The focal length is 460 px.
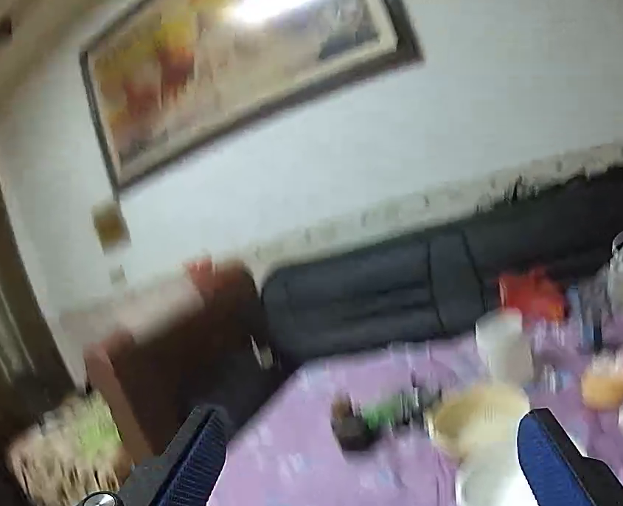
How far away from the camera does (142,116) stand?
96.54 inches

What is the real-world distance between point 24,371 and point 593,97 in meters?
4.026

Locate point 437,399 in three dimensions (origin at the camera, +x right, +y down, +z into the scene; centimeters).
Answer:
(19.7, 23.2, 67.2)

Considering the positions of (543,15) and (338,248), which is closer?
(543,15)

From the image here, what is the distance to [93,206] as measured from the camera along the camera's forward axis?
279.8 cm

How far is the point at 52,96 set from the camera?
2753 mm

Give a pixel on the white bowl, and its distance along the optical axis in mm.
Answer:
(495, 498), 451 mm

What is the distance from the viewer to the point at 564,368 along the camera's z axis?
0.659 meters

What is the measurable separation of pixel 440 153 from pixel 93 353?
1.624 m

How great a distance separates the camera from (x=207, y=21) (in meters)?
2.148

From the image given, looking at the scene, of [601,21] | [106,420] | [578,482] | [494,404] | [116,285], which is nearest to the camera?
[578,482]

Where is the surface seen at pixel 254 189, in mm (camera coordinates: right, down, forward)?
(-291, -320, 2281)

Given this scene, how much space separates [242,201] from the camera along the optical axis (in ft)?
7.632

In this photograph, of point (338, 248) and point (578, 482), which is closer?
point (578, 482)

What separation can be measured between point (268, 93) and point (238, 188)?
0.510 meters

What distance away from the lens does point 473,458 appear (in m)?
0.484

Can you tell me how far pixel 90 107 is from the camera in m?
2.614

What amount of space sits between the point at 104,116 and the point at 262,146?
1.191 metres
